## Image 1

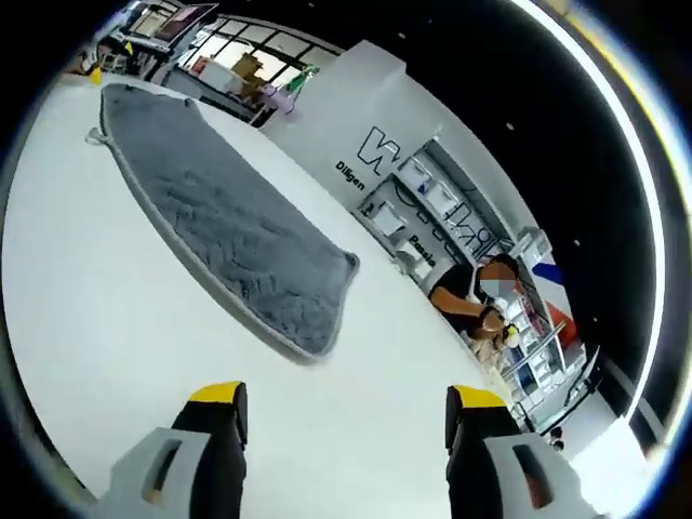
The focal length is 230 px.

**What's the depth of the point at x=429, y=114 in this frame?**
2.392 m.

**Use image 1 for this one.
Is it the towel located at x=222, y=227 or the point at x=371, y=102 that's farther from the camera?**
The point at x=371, y=102 is further away.

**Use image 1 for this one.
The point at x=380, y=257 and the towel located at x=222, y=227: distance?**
They're about 0.661 m apart.

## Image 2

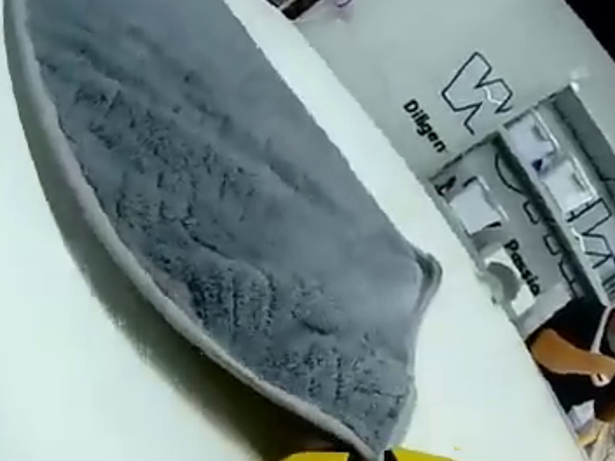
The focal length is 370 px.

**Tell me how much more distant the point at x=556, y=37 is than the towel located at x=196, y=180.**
My estimate is 2.103 m.

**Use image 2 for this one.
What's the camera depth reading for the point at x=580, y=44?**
Its depth is about 2.181 m.

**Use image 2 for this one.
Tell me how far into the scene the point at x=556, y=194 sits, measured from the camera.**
Around 1.865 m.

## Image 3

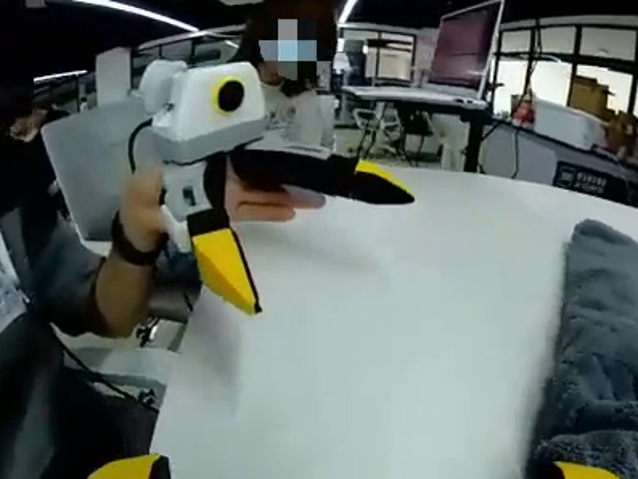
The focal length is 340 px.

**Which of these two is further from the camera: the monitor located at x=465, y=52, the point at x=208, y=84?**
The monitor located at x=465, y=52, by depth.

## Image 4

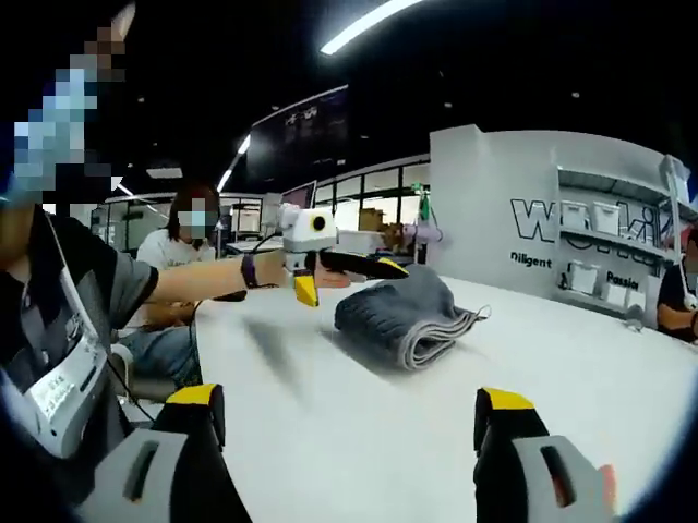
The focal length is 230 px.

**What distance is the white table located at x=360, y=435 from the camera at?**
Around 0.170 m.

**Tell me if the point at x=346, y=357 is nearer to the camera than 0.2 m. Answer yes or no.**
no

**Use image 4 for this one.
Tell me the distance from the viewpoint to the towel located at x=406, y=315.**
Approximately 0.304 m.

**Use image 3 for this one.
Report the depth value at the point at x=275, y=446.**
Roughly 0.132 m from the viewpoint.

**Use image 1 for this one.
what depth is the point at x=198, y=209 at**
Roughly 0.192 m from the viewpoint.

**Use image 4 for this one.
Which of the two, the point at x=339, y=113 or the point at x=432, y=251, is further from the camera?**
The point at x=432, y=251.

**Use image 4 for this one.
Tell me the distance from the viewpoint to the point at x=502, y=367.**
Close to 0.280 m.

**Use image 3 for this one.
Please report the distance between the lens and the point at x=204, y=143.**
About 0.221 m.

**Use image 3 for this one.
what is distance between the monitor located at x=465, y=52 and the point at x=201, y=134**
Close to 0.673 m.

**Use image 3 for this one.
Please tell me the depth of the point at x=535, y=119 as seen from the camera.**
1.793 m or so.

